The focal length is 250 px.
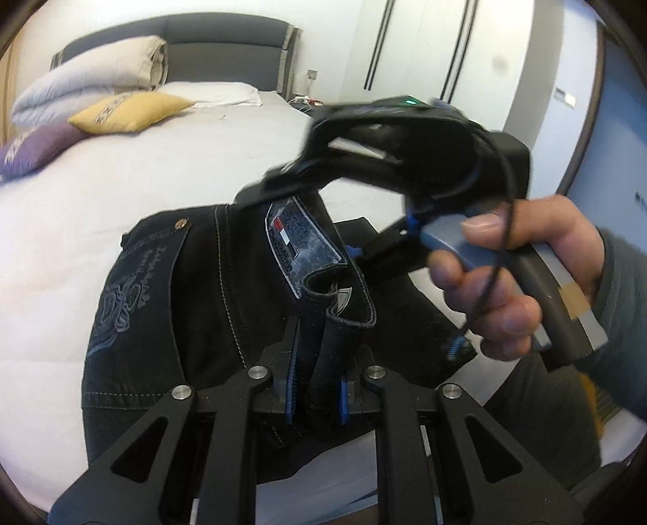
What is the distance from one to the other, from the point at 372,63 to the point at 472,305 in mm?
2599

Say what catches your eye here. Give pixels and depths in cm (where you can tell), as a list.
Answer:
- white bed (121, 194)
- grey headboard (226, 44)
- purple pillow (37, 149)
- folded duvet (93, 72)
- yellow pillow (130, 113): 59.0 cm

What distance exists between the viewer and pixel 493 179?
0.332 feet

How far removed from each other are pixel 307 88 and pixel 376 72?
0.772m

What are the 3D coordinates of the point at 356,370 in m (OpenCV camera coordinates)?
(0.015, 0.036, 0.084)

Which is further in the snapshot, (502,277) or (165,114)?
(165,114)

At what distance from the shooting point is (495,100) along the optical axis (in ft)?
3.018

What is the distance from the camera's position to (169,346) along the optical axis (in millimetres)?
138

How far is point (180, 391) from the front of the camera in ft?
0.218

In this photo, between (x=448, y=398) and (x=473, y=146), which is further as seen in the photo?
(x=473, y=146)

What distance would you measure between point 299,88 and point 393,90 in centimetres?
101.6

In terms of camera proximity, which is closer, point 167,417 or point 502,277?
point 167,417

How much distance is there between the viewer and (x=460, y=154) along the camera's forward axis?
0.329 ft

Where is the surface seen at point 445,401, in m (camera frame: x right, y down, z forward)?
(0.040, 0.040, 0.062)

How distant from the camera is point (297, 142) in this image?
0.678 metres

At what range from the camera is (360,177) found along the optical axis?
4.98 inches

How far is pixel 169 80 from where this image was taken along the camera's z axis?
130.6cm

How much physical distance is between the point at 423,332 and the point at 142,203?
0.409 m
